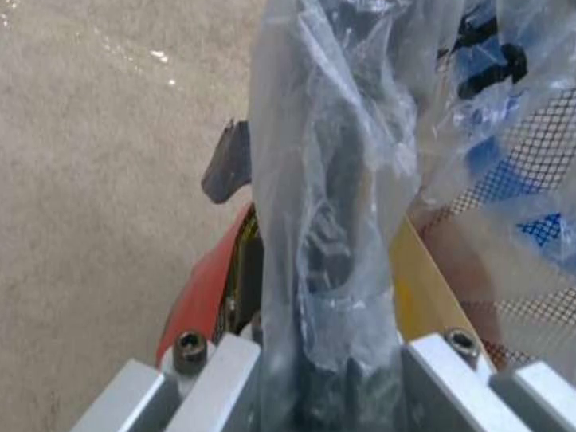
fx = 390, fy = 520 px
Prompt: Distance of the spot at (x=169, y=84) from the lens, in cm? Reply in plain English.
Response: 52.4 cm, roughly.

Prompt: camera to the spot at (x=174, y=219) distance pls
[cm] Reply in plain English.
Response: Maybe 45.3 cm.

Prompt: For this image, determine the depth of the spot at (x=189, y=189). [cm] Reply in plain English.
Response: Roughly 47.5 cm from the viewpoint.

